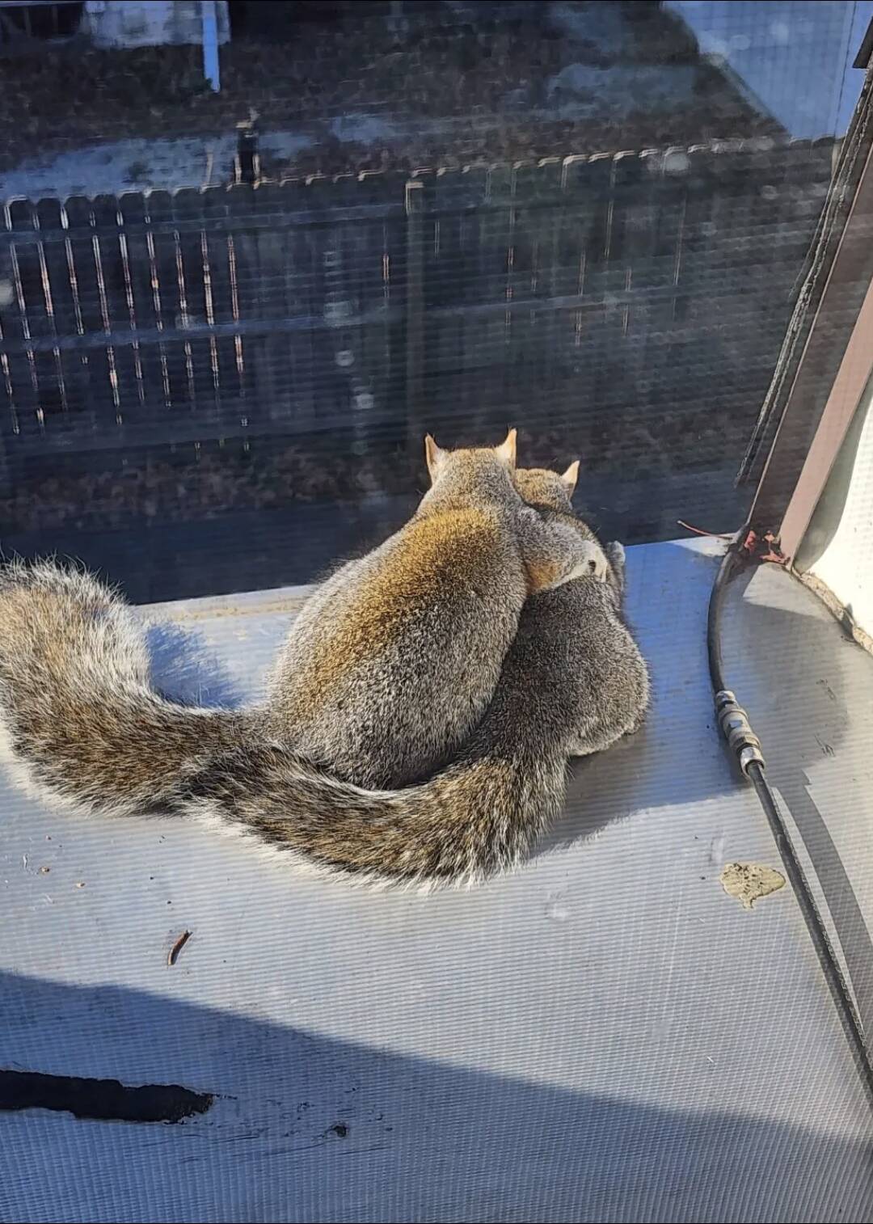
- longest side of the cable connector (centimeters): 4.7
